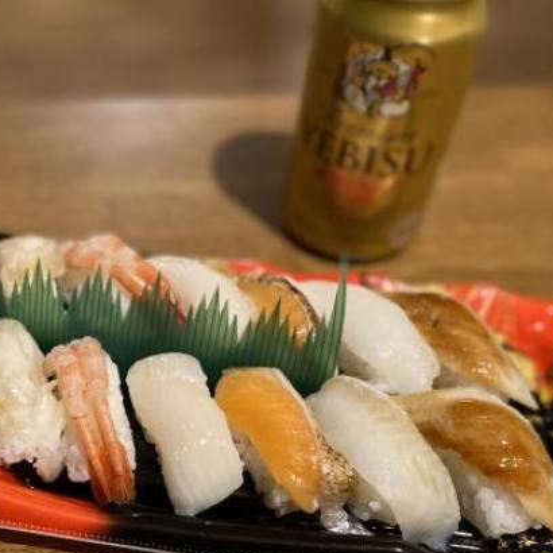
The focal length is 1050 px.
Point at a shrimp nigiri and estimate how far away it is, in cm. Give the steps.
Position in the image: (93, 420)
Edges: (73, 341), (115, 502)
Size in pixels = sqrt((115 - 73)^2 + (502 - 341)^2) = 166 px
True size ≈ 5.3 cm
Depth = focal length * true size / size in pixels = 1050 * 5.3 / 166 = 33.5 cm
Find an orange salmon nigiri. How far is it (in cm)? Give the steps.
Position in the image: (281, 440)
Edges: (231, 370), (323, 502)
Size in pixels = sqrt((323 - 231)^2 + (502 - 370)^2) = 161 px
True size ≈ 5.0 cm
Depth = focal length * true size / size in pixels = 1050 * 5.0 / 161 = 32.6 cm
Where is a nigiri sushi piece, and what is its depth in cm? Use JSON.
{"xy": [495, 463], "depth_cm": 33.0}
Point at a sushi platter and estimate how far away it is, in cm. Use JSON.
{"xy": [157, 405], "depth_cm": 33.4}
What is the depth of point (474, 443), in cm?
33.4
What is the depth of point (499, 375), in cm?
36.3
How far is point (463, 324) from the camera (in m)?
0.38
